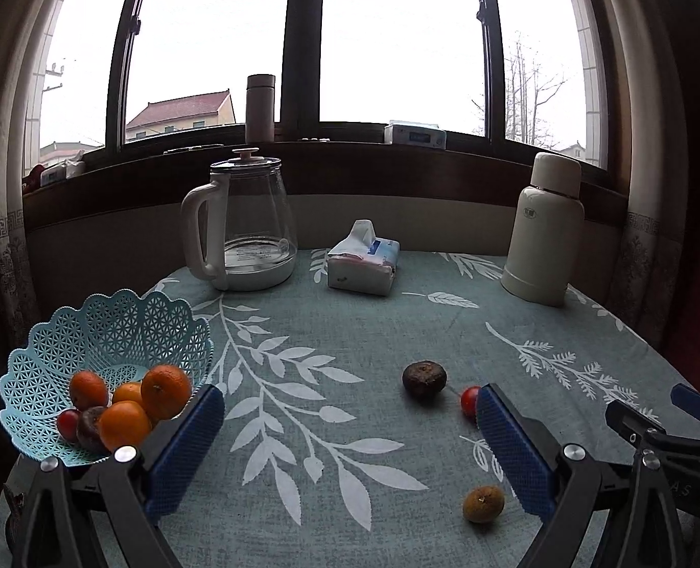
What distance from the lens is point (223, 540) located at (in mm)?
128

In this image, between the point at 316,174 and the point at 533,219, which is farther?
the point at 316,174

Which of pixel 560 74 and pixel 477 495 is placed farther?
pixel 560 74

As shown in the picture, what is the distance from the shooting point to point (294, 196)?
64.7cm

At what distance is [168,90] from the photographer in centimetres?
64.5

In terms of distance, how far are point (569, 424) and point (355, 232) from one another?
1.401 ft

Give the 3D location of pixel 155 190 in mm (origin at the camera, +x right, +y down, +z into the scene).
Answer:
(-438, -219, 592)

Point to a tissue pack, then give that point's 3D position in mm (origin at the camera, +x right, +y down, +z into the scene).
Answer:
(362,267), at (18, -24, 442)

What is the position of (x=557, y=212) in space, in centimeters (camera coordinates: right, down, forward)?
(32.0, -11.5, 40.1)

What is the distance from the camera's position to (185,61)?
0.62 meters

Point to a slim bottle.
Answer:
[260,106]

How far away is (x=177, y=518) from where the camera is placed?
0.13 m

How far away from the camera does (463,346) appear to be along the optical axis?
335mm

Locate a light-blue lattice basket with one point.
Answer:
[95, 333]

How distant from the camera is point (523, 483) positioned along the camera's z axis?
0.217 feet

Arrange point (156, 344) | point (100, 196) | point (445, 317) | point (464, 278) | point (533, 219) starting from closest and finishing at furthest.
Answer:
point (156, 344)
point (445, 317)
point (533, 219)
point (464, 278)
point (100, 196)

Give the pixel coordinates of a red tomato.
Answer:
[469, 400]

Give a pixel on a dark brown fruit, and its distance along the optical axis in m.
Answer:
(423,377), 0.257 m

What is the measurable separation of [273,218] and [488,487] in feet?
1.38

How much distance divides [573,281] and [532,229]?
554 millimetres

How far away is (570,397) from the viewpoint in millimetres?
248

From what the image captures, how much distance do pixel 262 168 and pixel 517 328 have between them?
408mm

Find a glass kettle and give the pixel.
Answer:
(249, 226)
